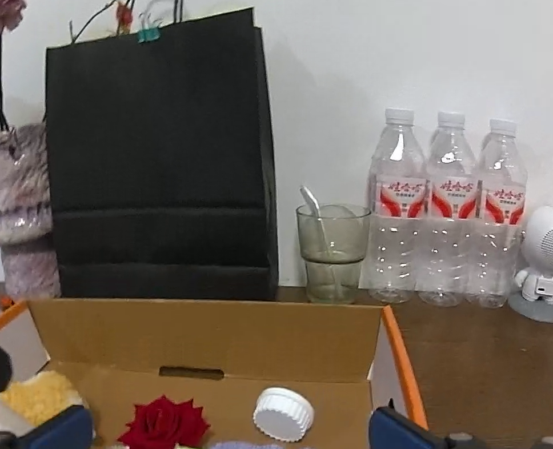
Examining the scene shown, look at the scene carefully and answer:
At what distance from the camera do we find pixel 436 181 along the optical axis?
1.496 ft

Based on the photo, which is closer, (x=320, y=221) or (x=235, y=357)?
(x=235, y=357)

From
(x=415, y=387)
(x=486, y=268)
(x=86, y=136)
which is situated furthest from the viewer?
(x=486, y=268)

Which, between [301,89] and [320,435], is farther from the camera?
[301,89]

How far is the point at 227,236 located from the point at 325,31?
0.911ft

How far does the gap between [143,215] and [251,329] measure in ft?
0.62

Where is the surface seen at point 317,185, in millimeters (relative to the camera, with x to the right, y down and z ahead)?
(51, -50, 531)

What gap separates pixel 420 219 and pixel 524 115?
0.680 feet

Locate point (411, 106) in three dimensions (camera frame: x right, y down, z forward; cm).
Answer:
(16.4, -14.8, 48.8)

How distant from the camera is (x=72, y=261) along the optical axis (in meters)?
0.46

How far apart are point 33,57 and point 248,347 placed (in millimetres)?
523

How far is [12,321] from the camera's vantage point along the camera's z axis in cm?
32.4

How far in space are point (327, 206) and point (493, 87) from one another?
270 mm

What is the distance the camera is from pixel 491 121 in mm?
453

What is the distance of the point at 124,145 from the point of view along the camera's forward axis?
431 mm

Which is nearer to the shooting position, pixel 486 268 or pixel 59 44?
pixel 486 268

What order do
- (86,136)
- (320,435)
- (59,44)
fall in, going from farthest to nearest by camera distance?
(59,44), (86,136), (320,435)

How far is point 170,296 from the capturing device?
45.8 centimetres

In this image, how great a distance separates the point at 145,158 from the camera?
43.2 centimetres

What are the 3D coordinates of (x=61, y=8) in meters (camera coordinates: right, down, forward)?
(-0.291, -0.330, 0.500)

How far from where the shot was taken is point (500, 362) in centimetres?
36.1

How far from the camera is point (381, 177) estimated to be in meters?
0.47

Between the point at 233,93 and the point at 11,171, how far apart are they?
29.0cm
